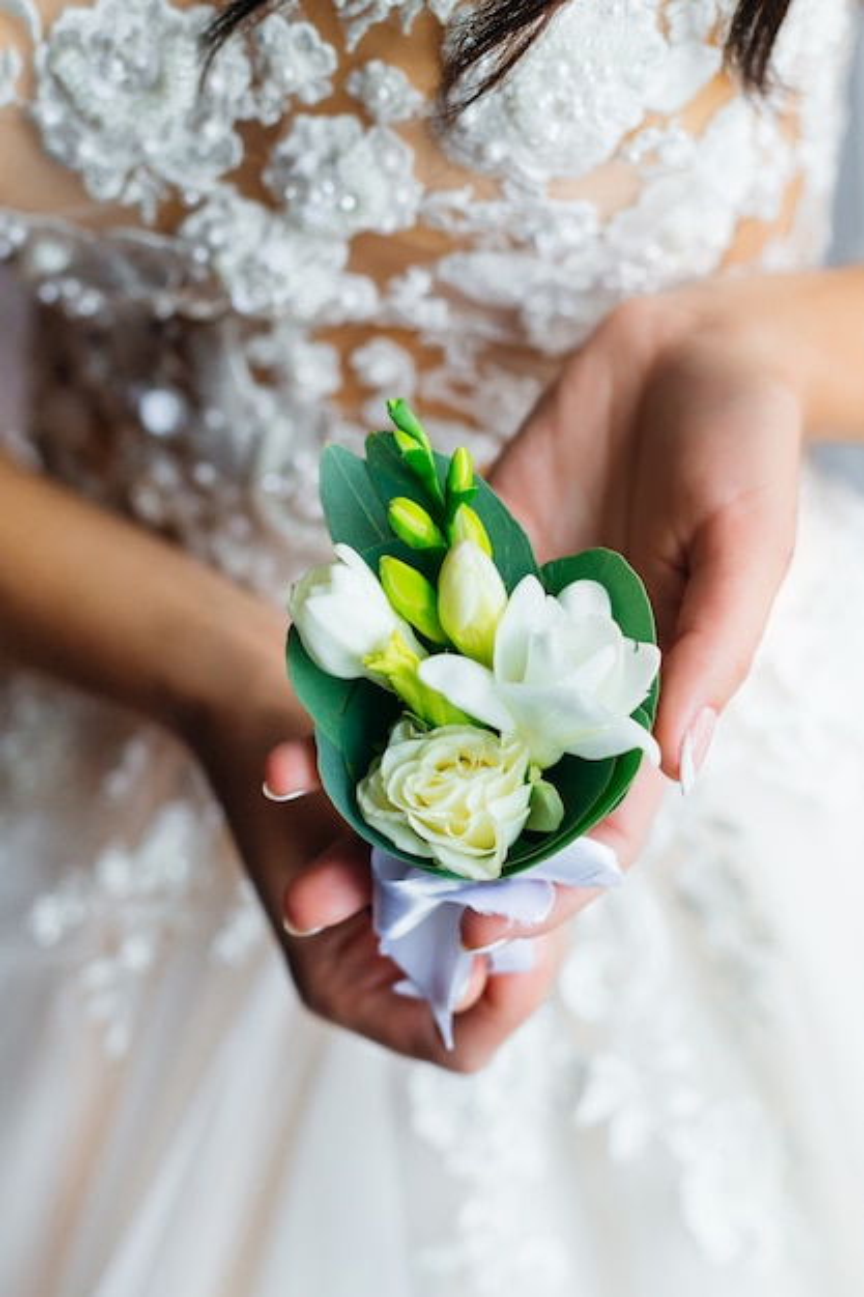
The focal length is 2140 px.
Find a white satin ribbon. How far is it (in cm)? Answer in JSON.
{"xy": [440, 918], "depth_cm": 45.8}
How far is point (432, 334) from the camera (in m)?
0.61
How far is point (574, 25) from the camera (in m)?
0.52
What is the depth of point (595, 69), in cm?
52.9
